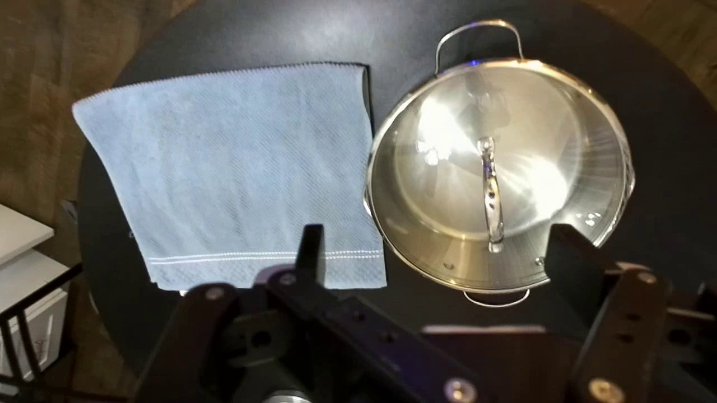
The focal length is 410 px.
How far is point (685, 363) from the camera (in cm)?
11.6
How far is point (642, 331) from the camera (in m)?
0.087
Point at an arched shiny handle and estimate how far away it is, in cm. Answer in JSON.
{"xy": [490, 193], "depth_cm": 35.9}
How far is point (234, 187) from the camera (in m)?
0.600
